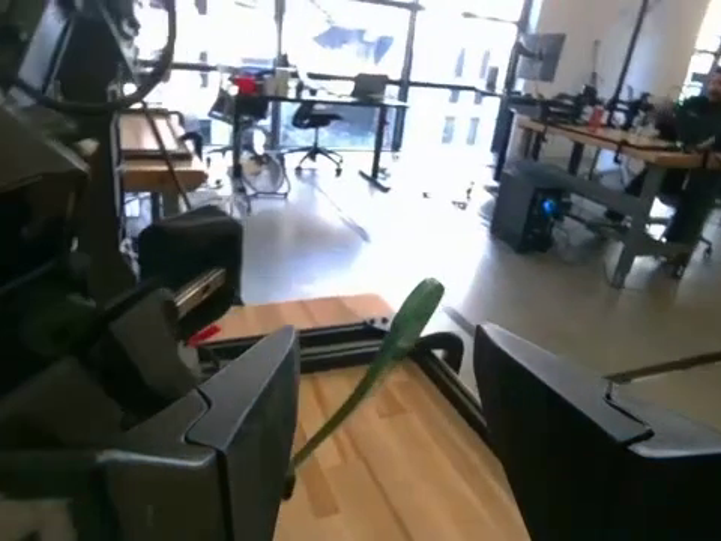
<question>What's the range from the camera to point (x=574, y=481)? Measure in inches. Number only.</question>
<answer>2.8</answer>
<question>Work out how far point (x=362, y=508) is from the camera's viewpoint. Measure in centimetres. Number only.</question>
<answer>44.6</answer>
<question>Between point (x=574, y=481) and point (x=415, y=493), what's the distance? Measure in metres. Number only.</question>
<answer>0.436</answer>
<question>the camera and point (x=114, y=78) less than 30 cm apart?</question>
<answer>No</answer>
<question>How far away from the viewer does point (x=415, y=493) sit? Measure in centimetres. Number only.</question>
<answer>46.6</answer>
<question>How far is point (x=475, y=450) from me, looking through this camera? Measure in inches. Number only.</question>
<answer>20.8</answer>
